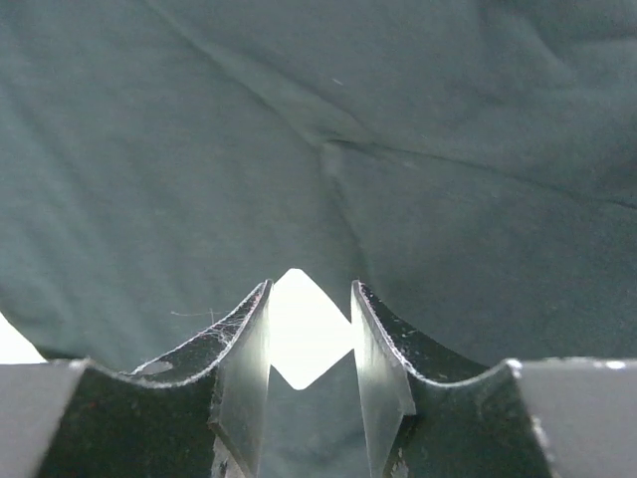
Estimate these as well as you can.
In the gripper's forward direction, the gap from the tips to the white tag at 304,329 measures 17 mm.
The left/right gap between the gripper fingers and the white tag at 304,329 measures 5 mm to the left.
